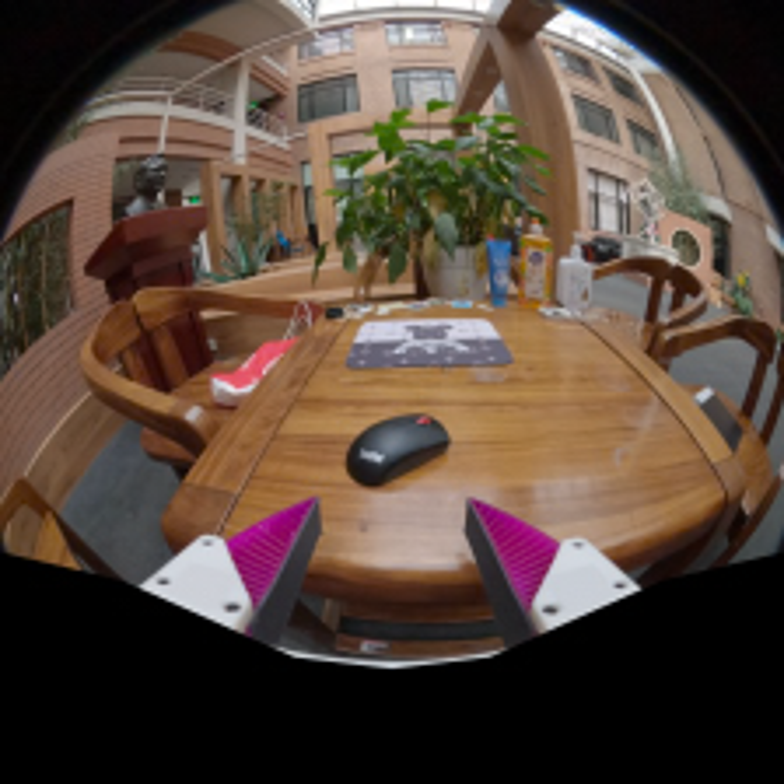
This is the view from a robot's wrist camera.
[request] Find which of the leafy green plant and the flat rectangular mat lies farther from the camera.
[reply] the leafy green plant
[request] How long is it, the mouse? Give it in cm.
[reply] approximately 9.3 cm
